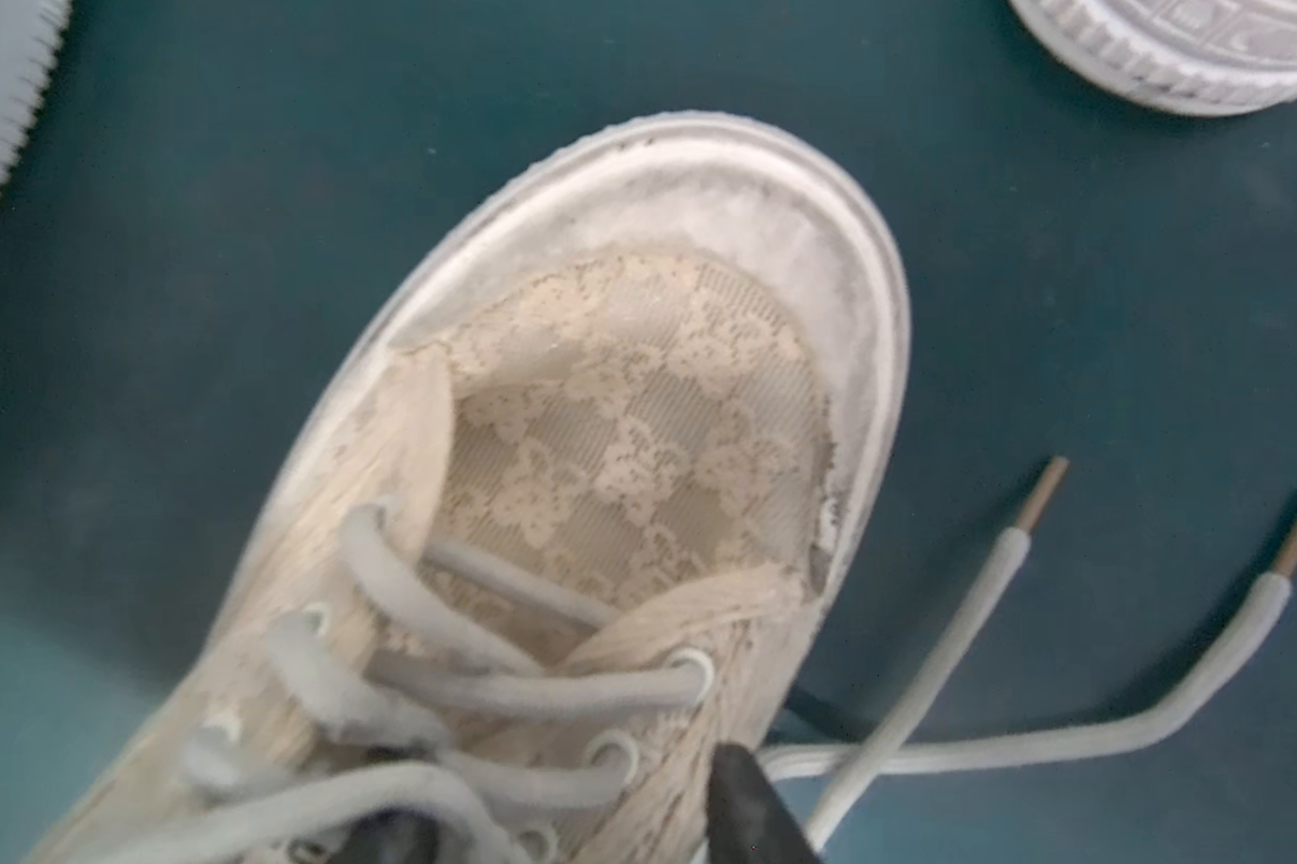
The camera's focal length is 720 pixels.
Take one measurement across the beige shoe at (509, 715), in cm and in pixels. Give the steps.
Real size ≈ 7.8 cm
Edges: (254, 532), (695, 848)
Size in pixels = sqrt((695 - 254)^2 + (848 - 532)^2) = 543 px
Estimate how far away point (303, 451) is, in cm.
12.5
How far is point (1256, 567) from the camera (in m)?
0.15
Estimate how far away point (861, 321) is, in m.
0.14
